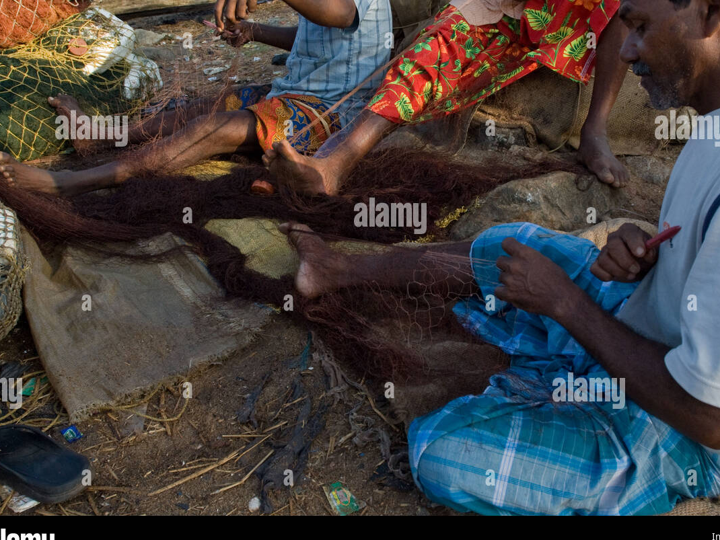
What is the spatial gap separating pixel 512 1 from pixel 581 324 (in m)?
2.30

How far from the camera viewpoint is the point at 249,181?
3316 millimetres

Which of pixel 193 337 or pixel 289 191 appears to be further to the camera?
pixel 289 191

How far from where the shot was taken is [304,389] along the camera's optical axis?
7.78ft

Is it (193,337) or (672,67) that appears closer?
(672,67)

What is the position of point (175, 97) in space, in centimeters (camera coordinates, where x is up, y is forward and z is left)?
(107, 414, 114)

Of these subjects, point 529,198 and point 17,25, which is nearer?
point 529,198

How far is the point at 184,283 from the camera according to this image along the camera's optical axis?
282cm

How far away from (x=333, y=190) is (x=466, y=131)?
1.01 m

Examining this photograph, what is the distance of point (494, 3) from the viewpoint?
344 cm

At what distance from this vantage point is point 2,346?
264 centimetres

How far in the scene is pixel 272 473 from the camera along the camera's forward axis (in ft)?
6.75

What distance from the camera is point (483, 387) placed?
216cm

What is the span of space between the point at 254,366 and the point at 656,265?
4.75 ft

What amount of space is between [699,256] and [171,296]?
203cm

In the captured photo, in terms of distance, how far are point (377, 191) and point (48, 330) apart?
1.48 m

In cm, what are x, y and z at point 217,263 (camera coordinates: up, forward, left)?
(3, 285, 60)

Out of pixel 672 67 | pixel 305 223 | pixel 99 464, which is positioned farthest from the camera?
pixel 305 223

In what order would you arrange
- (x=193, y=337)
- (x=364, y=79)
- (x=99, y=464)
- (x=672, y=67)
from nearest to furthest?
(x=672, y=67), (x=99, y=464), (x=193, y=337), (x=364, y=79)

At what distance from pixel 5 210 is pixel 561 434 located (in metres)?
2.26

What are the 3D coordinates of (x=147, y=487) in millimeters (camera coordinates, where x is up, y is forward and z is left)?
(-653, 2052, 639)

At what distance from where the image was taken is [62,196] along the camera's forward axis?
10.9 feet

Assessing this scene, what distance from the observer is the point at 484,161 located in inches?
143
